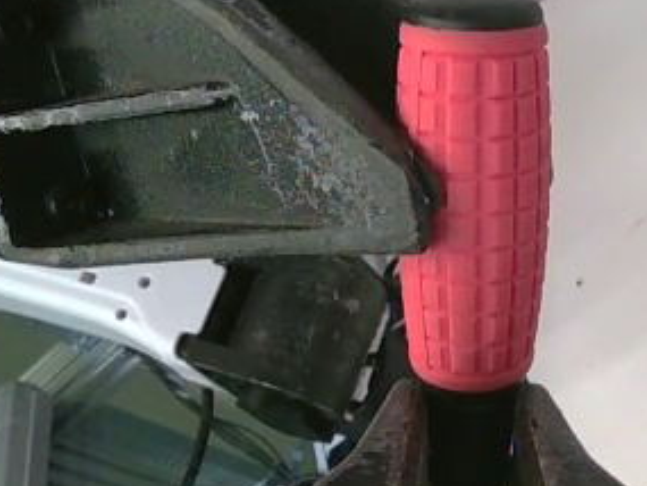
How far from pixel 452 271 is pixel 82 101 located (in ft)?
0.22

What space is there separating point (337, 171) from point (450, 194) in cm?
1.6

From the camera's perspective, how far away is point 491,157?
0.12 m

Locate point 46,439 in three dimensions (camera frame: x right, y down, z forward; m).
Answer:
(-0.231, 0.168, 0.795)

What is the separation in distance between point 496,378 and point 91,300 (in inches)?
13.28

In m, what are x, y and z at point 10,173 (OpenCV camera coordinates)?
(-0.050, -0.011, 0.158)

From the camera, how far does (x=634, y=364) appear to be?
418mm

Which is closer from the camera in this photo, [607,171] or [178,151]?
[178,151]

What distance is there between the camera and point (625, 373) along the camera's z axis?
16.49 inches

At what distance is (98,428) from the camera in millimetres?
895

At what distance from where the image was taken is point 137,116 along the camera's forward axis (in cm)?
14.8

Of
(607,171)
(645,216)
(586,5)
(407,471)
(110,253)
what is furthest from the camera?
(586,5)

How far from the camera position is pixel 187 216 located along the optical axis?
0.15m

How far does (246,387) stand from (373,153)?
305 mm

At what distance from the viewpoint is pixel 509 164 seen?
0.382ft

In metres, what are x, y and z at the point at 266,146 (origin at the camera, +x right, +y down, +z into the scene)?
(-0.008, -0.014, 0.131)

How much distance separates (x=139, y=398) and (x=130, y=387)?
0.03 m

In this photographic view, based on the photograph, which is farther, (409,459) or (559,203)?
(559,203)

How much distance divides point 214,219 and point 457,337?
4.4 cm

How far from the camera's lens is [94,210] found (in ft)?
0.55

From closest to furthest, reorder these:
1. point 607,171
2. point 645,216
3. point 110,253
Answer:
point 110,253
point 645,216
point 607,171

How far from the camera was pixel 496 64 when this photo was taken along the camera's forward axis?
0.11 metres

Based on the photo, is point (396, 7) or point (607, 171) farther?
point (607, 171)
